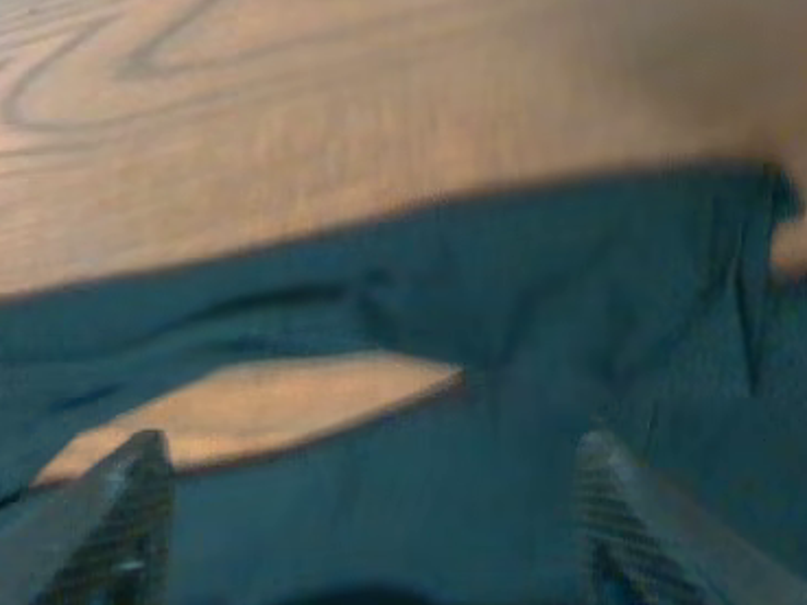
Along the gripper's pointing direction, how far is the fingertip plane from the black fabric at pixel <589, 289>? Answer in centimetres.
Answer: 18.6
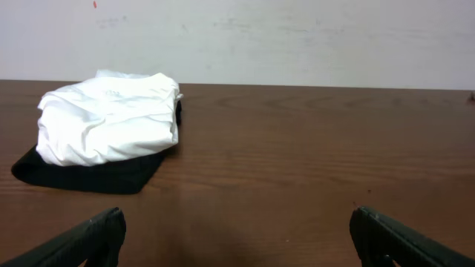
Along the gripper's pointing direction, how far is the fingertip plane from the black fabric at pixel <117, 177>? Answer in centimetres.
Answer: 17.9
